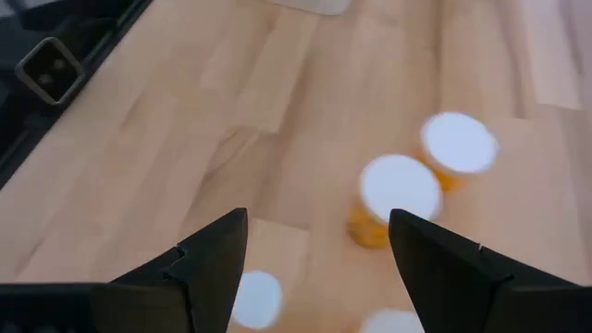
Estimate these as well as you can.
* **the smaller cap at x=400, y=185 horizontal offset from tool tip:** 5cm right
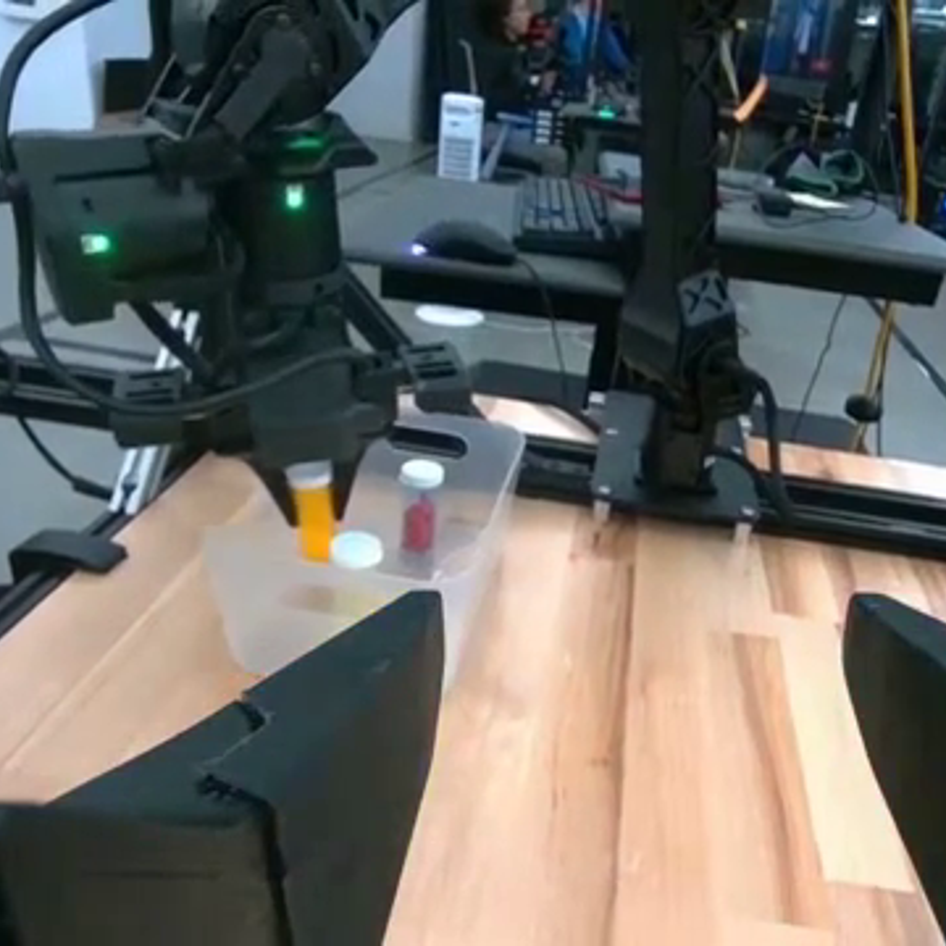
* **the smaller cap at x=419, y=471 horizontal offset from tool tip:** 11cm left
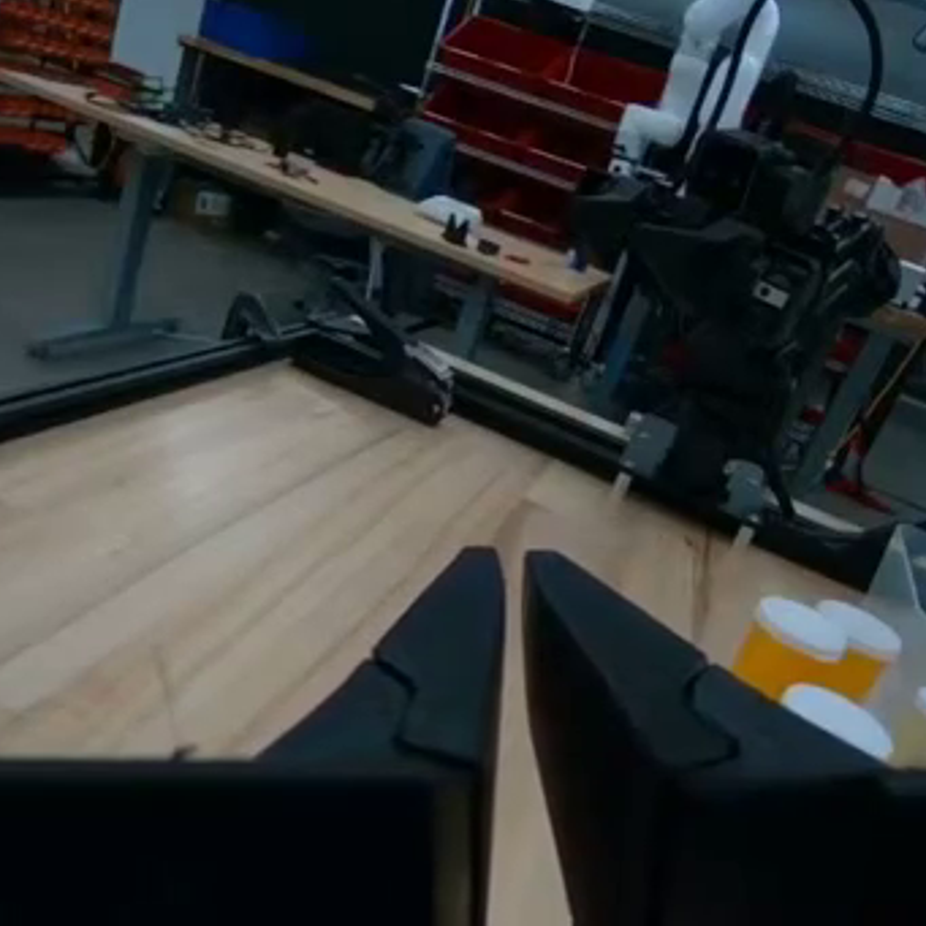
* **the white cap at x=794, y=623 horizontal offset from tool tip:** 17cm right
